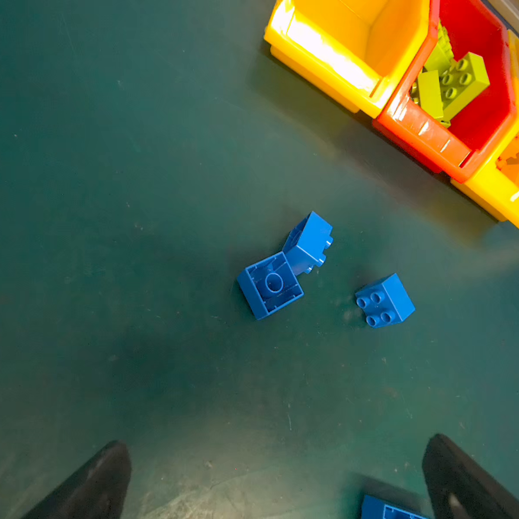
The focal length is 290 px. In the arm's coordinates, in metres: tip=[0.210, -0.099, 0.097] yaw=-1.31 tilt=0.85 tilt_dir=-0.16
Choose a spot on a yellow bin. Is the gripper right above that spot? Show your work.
Yellow bin: at (378, 44)
Spot straight below the gripper: (206, 415)
Offset right in the image ≈ 0.155 m
Offset up in the image ≈ 0.334 m
Image right, in the arm's axes = (cos(yaw), sin(yaw)) = (cos(-1.31), sin(-1.31)) = (0.258, -0.966)
Image up, in the arm's axes = (-sin(yaw), cos(yaw)) = (0.966, 0.258)
Move = offset right · image right + offset up · image up = 0.155 · (0.258, -0.966) + 0.334 · (0.966, 0.258) = (0.363, -0.064) m
New position = tip + move = (0.210, -0.099) + (0.363, -0.064) = (0.573, -0.163) m
Distance to move = √(0.363² + (-0.064)²) = 0.369 m
Lined up (within 0.02 m)? 0.369 ≥ 0.02, so no
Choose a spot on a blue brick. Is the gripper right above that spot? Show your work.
Blue brick: at (383, 299)
Spot straight below the gripper: (206, 415)
Offset right in the image ≈ 0.124 m
Offset up in the image ≈ 0.072 m
Image right, in the arm's axes = (cos(yaw), sin(yaw)) = (cos(-1.31), sin(-1.31)) = (0.258, -0.966)
Image up, in the arm's axes = (-sin(yaw), cos(yaw)) = (0.966, 0.258)
Move = offset right · image right + offset up · image up = 0.124 · (0.258, -0.966) + 0.072 · (0.966, 0.258) = (0.102, -0.101) m
New position = tip + move = (0.210, -0.099) + (0.102, -0.101) = (0.312, -0.200) m
Distance to move = √(0.102² + (-0.101)²) = 0.144 m
Lined up (within 0.02 m)? 0.144 ≥ 0.02, so no
